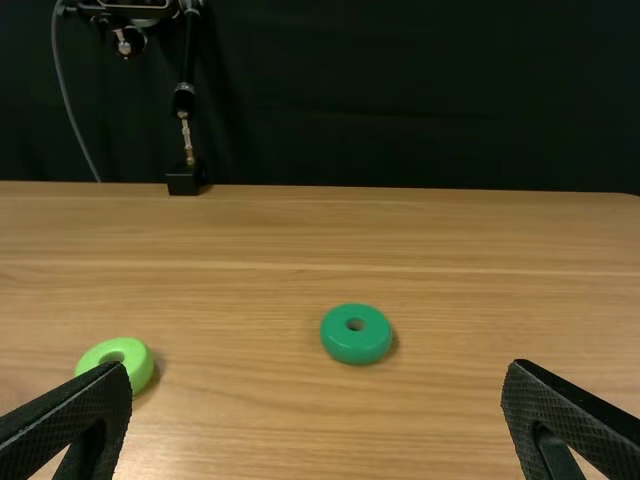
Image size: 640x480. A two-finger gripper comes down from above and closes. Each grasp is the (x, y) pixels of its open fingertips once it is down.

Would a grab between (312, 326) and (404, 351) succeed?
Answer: Yes

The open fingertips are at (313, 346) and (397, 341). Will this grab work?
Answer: Yes

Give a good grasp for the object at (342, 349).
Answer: [[308, 335], [403, 344]]

